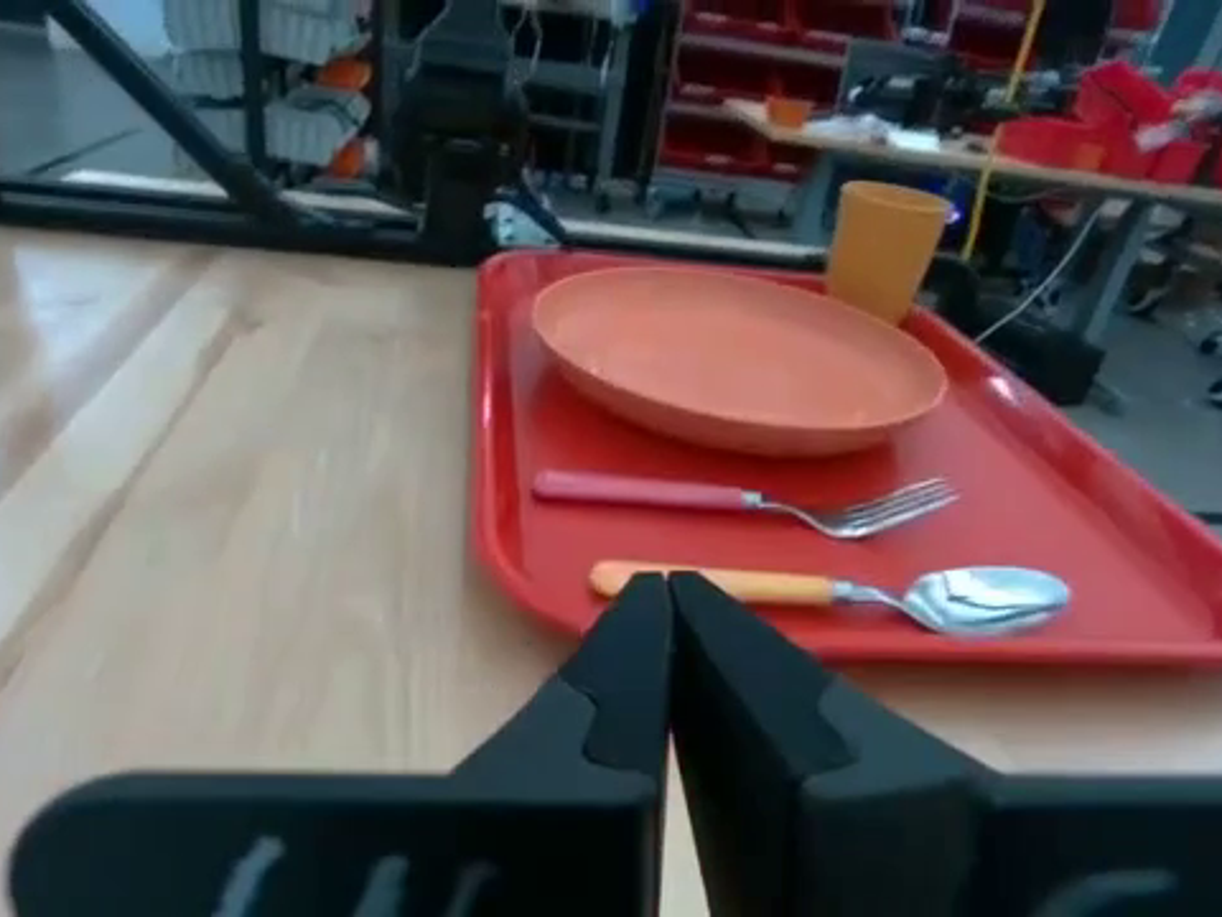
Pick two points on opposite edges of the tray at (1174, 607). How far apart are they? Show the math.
Physical span ≈ 34.5 cm
Opposite edges: (478, 432), (1177, 507)
Apparent span = √((1177 - 478)² + (507 - 432)²) = 703 px
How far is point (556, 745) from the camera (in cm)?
6.2
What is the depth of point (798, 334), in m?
0.56
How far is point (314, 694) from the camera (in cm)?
26.5
